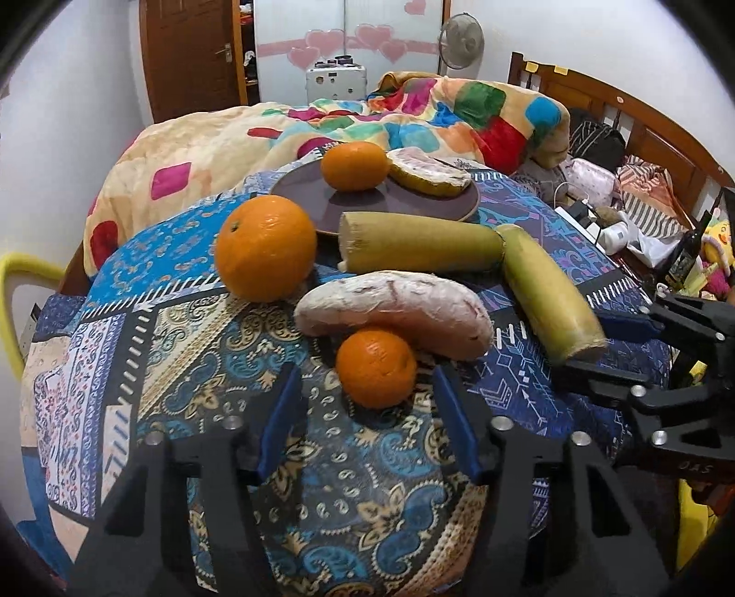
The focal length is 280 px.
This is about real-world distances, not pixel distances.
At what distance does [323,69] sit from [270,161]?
1390 millimetres

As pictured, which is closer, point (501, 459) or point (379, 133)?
point (501, 459)

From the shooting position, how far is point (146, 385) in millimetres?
128

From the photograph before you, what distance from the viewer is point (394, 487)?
97 mm

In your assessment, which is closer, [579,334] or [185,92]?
[579,334]

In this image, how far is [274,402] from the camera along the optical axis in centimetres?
8.6

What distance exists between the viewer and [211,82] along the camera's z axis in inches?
62.43

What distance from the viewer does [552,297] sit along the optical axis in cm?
13.5

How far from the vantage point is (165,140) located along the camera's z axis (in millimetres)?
466

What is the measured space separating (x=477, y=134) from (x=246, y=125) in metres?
0.57

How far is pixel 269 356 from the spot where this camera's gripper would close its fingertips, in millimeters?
56

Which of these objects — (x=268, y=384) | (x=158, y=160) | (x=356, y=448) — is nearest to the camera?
(x=356, y=448)

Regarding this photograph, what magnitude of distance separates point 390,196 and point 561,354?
0.20m

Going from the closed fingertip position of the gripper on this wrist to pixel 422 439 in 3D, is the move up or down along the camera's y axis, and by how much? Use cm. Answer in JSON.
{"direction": "down", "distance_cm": 2.9}

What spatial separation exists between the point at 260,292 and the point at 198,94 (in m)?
2.66

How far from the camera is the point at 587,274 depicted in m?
0.19

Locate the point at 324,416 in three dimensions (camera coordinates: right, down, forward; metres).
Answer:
(-0.021, 0.056, 0.123)

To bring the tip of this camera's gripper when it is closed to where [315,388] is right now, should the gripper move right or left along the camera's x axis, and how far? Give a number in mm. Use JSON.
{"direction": "left", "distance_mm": 26}

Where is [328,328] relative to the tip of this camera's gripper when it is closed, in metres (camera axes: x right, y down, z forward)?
(-0.019, -0.019, 0.005)

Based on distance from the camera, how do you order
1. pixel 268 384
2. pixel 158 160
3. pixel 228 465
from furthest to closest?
pixel 158 160
pixel 268 384
pixel 228 465

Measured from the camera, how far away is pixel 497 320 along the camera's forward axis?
0.16 meters

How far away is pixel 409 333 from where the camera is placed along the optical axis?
4.70 inches

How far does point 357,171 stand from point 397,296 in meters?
0.17

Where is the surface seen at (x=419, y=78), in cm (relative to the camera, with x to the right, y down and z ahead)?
(17.4, -74.7, 74.7)

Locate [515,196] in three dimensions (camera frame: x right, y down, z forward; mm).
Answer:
(167, -113, 276)

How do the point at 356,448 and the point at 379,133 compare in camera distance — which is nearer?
the point at 356,448

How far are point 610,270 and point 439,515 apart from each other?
255mm
